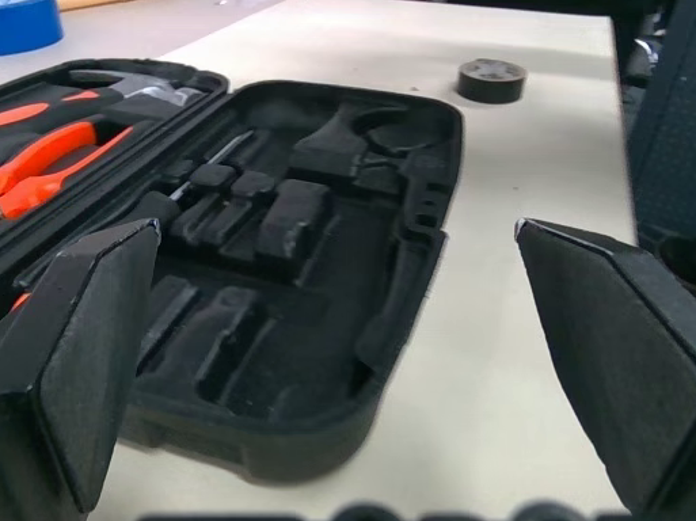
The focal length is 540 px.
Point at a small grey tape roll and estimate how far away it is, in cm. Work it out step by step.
Location: (487, 80)
Edges: (459, 78), (524, 85)
Size in the image = √((524 − 459)² + (85 − 78)²) = 65 px
Physical size ≈ 4.6 cm
Depth = focal length × physical size / size in the image = 540 × 4.6 / 65 = 38.2 cm
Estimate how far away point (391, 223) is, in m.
0.240
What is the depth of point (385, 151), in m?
0.279
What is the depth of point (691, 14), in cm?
93.5
